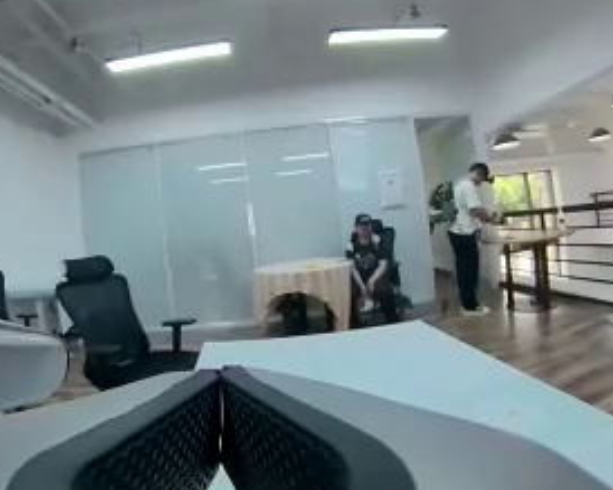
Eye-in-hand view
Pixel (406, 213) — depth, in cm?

401.4 centimetres.

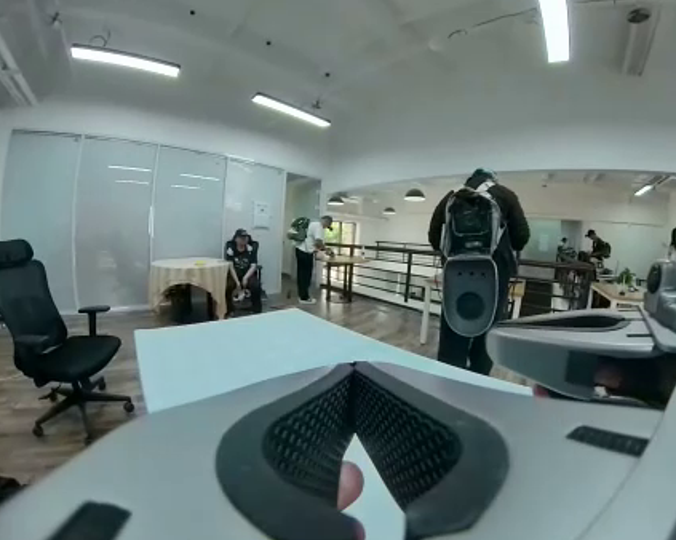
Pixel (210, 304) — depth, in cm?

290.8 centimetres.

